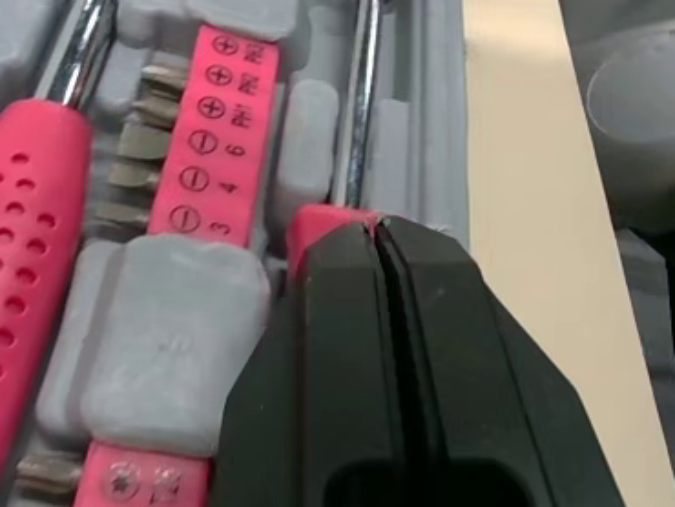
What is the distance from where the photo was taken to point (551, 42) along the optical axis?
0.186m

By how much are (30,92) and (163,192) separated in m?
0.034

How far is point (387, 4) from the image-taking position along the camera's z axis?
15.9 centimetres

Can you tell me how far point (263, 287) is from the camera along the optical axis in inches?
4.26

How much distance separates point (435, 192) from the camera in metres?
0.122

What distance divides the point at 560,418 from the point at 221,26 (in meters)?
0.099

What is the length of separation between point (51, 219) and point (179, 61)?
1.78 inches

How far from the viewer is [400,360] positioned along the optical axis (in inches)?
2.80

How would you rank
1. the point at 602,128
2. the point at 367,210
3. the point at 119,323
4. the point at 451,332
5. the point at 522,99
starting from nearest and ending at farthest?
the point at 451,332 → the point at 119,323 → the point at 367,210 → the point at 522,99 → the point at 602,128

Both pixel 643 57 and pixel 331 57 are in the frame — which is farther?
pixel 643 57

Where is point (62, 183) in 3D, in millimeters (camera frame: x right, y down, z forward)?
(-43, -11, 109)

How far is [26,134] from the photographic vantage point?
0.362ft

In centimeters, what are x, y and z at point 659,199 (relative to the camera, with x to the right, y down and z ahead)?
(12.6, -2.1, 28.1)

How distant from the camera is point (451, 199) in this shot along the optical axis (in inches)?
4.81

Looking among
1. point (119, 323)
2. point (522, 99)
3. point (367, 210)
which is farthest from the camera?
point (522, 99)

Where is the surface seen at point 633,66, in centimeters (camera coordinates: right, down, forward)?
(12.0, -7.6, 28.5)

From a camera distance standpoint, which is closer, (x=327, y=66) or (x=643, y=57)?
(x=327, y=66)

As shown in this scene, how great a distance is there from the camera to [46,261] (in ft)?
0.338

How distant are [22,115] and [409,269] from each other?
0.072 meters

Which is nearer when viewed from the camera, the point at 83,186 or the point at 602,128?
the point at 83,186

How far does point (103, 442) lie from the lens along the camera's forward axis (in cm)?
9.4

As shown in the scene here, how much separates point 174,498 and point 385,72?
0.093 metres
